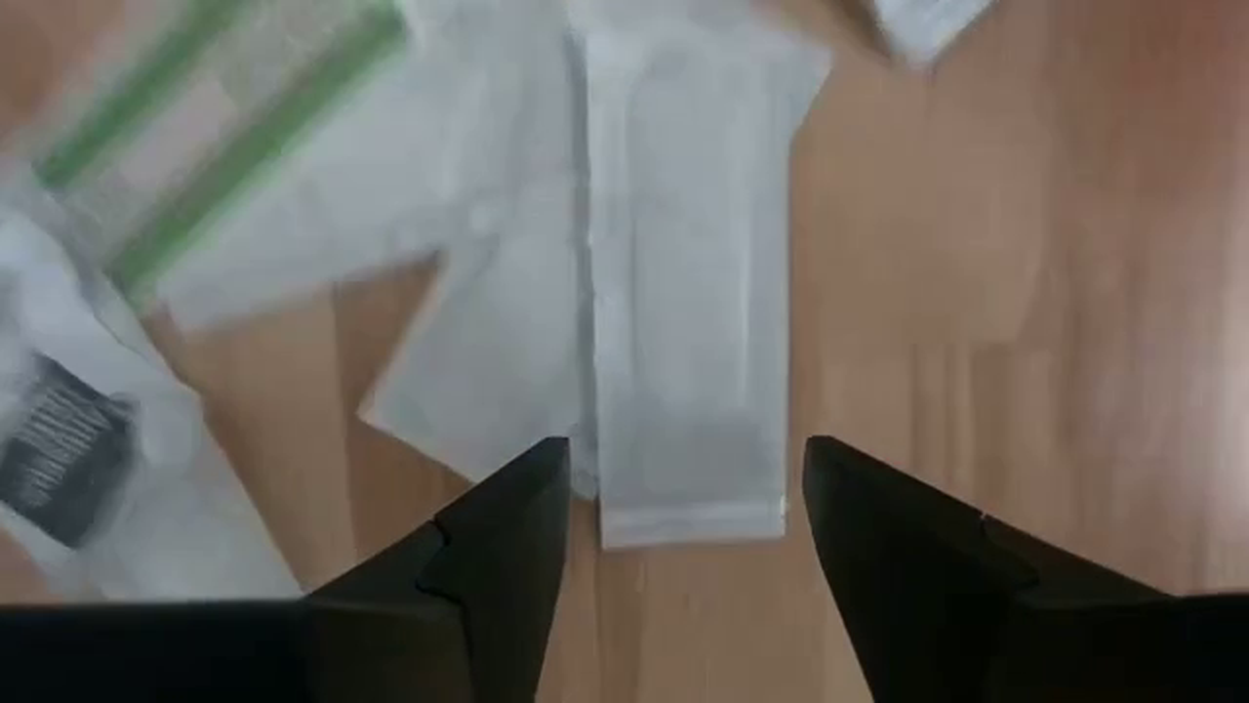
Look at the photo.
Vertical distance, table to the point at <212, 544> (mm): 0
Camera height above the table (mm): 115
